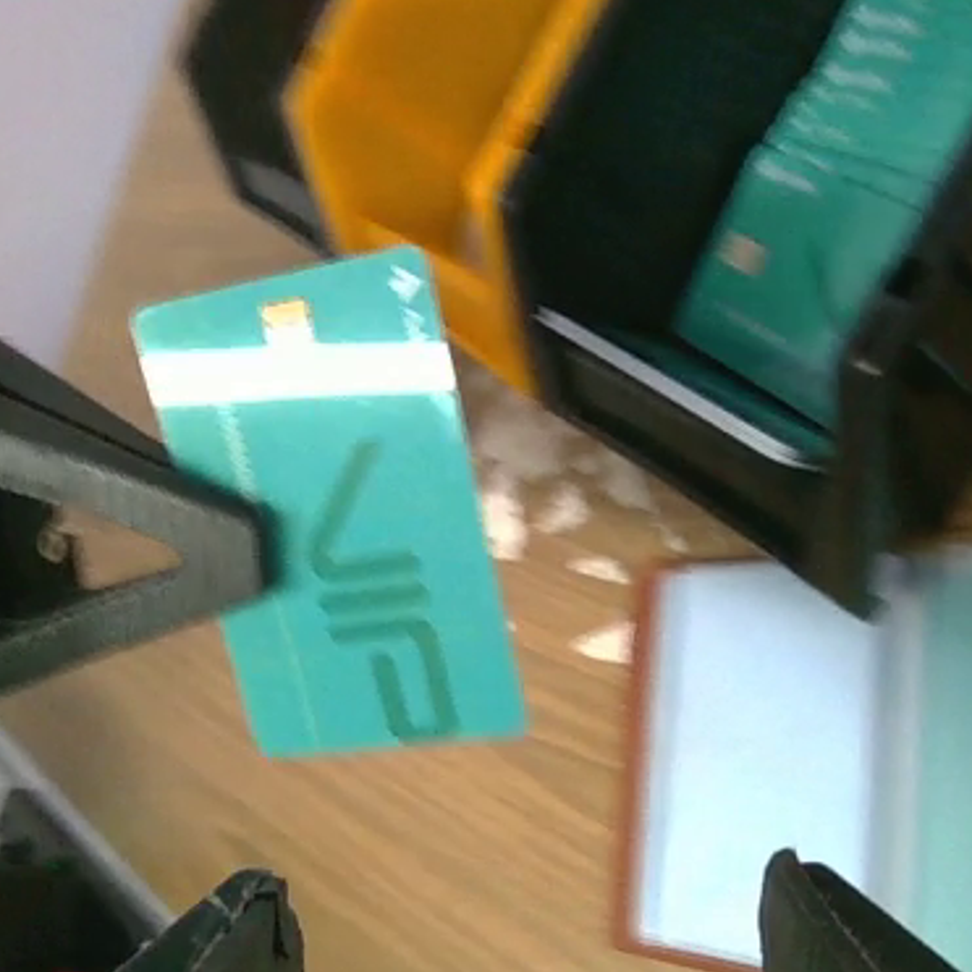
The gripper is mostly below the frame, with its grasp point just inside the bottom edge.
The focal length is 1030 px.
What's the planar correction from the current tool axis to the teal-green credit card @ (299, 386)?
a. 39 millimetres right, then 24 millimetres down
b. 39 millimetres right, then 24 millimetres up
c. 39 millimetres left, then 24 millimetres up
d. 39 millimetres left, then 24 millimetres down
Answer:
c
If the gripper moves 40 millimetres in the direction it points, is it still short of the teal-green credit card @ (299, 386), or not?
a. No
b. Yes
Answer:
b
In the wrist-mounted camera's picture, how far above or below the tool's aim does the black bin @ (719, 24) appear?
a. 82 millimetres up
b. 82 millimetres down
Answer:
a
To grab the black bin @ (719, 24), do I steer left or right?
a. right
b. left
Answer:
a
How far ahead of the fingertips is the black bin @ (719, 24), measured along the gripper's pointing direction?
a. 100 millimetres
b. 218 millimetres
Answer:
b
